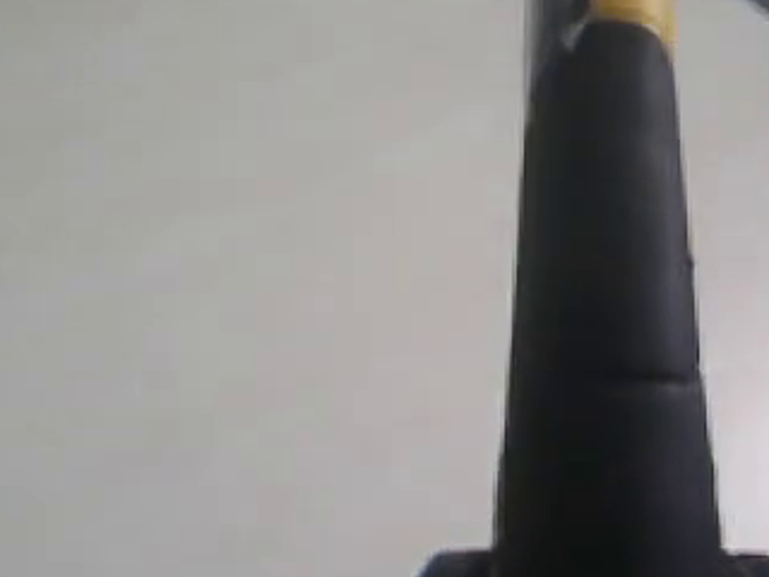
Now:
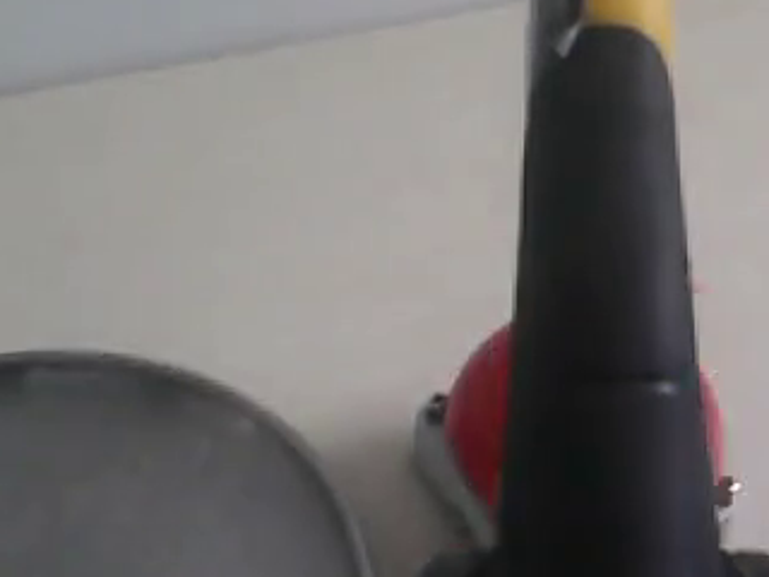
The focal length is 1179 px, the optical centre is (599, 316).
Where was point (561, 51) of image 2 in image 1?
moved
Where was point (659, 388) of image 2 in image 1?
moved
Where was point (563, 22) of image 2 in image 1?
moved
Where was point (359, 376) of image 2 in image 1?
out of view
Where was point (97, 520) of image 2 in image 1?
out of view
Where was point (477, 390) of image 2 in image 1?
out of view
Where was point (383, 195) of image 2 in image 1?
out of view
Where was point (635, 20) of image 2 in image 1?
moved
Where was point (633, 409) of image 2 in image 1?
moved
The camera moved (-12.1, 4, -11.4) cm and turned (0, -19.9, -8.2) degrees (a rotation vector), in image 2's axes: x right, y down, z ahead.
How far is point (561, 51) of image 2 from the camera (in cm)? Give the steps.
Same point in image 1: it moved, so can't triangulate
Depth by eye ~ 12.3 cm
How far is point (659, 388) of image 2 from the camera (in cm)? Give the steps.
Same point in image 1: it moved, so can't triangulate
Depth by eye ~ 10.2 cm
